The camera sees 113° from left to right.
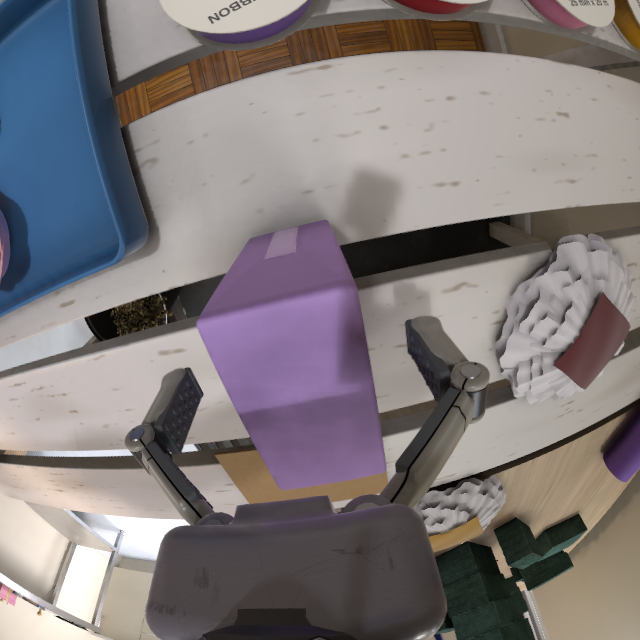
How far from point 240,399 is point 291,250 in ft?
0.189

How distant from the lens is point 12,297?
0.170 meters

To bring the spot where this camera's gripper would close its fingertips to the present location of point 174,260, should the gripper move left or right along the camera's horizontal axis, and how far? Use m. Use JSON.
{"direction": "left", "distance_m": 0.076}

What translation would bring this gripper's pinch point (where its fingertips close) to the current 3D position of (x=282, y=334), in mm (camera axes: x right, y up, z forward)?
(-1, 13, -42)

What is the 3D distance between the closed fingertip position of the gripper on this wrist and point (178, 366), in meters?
0.121

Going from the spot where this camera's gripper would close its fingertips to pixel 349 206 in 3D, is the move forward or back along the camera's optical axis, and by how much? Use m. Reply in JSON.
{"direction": "forward", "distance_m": 0.039}

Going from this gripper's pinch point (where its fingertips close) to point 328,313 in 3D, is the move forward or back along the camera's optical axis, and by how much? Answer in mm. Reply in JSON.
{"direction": "back", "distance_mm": 44}

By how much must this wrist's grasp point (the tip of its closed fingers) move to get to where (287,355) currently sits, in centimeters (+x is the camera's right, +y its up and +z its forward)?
(0.0, 0.7, -3.9)

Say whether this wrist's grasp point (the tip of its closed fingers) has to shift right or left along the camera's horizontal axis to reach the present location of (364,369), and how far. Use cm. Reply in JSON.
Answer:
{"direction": "right", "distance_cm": 2.2}

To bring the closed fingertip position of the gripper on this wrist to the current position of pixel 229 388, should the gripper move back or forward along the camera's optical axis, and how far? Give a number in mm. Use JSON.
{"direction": "back", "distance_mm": 34}

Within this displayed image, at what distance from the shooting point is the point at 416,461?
0.067m

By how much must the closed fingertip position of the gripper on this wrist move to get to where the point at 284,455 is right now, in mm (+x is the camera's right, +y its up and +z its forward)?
(-4, -32, -19)

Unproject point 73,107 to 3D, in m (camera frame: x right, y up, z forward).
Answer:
(-0.145, 0.125, 0.122)

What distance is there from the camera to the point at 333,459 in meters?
0.111

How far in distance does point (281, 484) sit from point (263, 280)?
0.081 m

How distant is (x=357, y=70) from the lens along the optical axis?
132 mm

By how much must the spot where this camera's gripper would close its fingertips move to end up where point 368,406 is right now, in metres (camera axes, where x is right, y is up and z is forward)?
(0.024, -0.011, -0.028)

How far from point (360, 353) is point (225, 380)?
4.0cm

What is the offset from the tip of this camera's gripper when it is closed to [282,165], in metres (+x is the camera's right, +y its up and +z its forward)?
(-0.010, 0.097, 0.027)

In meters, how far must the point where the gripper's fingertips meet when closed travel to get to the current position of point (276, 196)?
0.090
